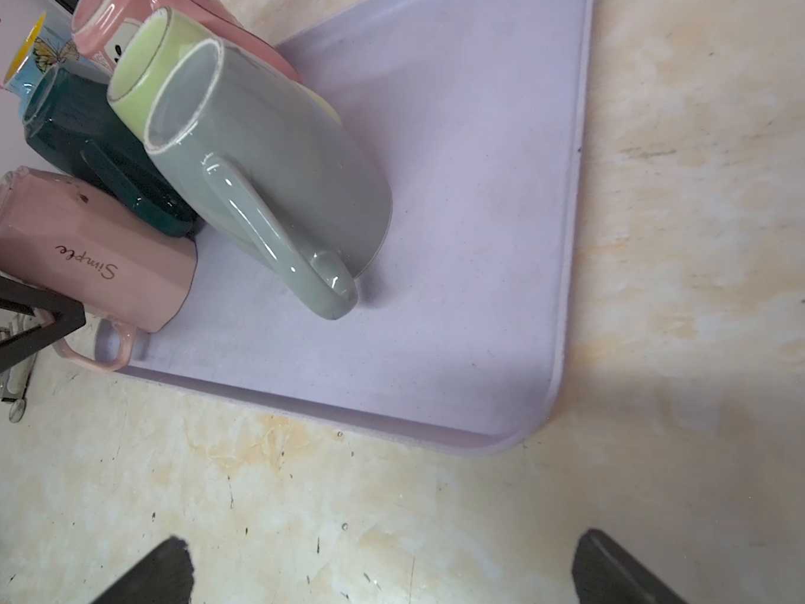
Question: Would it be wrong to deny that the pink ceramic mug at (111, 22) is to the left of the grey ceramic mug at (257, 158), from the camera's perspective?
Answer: yes

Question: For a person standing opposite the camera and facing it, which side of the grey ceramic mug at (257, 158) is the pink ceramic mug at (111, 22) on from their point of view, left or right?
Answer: right

